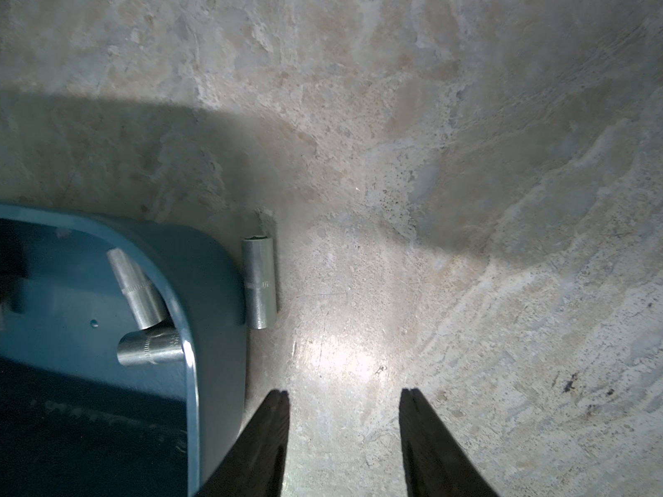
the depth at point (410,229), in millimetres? Somewhere near 145 mm.
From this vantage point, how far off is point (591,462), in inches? Maybe 6.0 in.
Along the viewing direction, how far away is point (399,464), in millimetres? 173 mm, roughly.
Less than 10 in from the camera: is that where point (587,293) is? Yes
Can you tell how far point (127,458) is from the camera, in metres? About 0.175 m.
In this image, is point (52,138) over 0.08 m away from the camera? Yes
